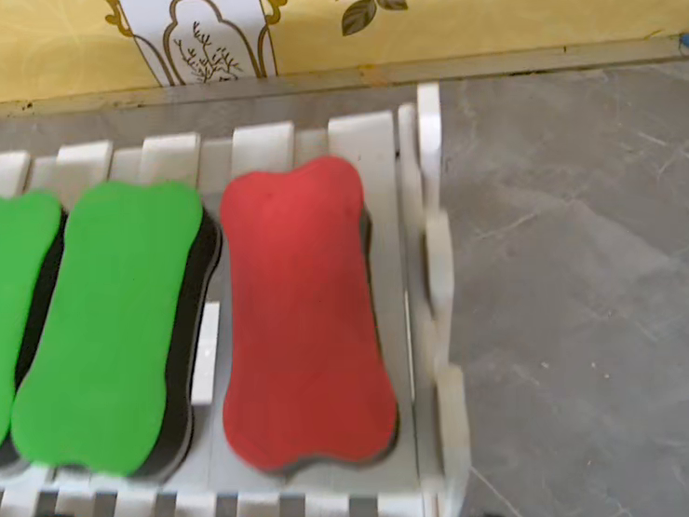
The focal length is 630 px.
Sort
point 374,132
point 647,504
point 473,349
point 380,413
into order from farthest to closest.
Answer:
point 473,349 → point 647,504 → point 374,132 → point 380,413

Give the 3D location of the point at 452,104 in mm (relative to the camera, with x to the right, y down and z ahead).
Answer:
(87, -122, 532)

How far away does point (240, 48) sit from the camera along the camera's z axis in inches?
21.80

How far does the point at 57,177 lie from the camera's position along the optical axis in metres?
0.196

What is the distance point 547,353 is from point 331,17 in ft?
0.974

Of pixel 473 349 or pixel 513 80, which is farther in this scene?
pixel 513 80

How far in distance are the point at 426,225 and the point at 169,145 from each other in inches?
3.47

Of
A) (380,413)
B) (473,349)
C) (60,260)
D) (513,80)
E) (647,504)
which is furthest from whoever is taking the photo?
(513,80)

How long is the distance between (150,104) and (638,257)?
419mm

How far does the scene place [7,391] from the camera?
147 millimetres

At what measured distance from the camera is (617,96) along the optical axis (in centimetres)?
52.0

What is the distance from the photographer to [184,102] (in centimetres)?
56.5

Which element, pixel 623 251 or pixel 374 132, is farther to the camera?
pixel 623 251

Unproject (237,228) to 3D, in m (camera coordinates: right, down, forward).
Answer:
(-0.029, -0.008, 0.165)

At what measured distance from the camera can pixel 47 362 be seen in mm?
148

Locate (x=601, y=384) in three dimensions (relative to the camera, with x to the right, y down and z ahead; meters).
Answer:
(0.157, 0.071, 0.435)

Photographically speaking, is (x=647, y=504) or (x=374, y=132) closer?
(x=374, y=132)

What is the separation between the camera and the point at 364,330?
0.498 ft

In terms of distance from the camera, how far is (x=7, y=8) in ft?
1.651

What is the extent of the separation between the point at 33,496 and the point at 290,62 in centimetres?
40.0

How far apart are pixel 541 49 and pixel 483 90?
2.85 inches

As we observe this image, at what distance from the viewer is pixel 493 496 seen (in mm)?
413

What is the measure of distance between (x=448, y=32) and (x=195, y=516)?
414mm
